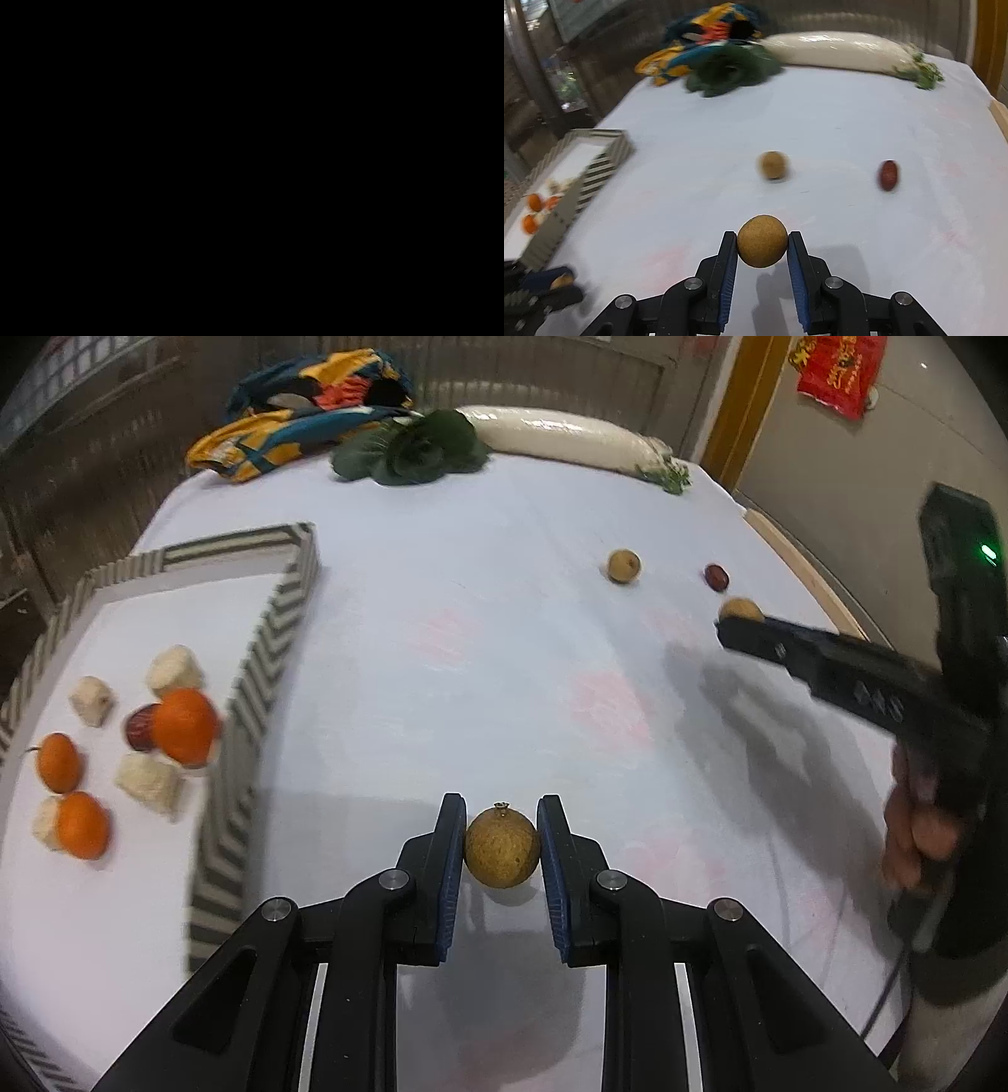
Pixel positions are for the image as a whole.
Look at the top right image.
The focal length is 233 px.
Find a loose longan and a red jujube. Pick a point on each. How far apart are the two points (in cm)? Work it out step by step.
Loose longan: at (773, 164), depth ≈ 19.7 cm
Red jujube: at (888, 174), depth ≈ 17.1 cm
Offset in the image plane ≈ 9.5 cm
Depth offset = 19.7 - 17.1 = 2.6 cm
Straight-line distance = sqrt(offset in the image plane^2 + depth offset^2) = sqrt(9.5^2 + 2.6^2) = 9.8 cm
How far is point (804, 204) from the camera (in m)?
0.18
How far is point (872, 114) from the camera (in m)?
0.25
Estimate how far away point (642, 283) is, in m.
0.16
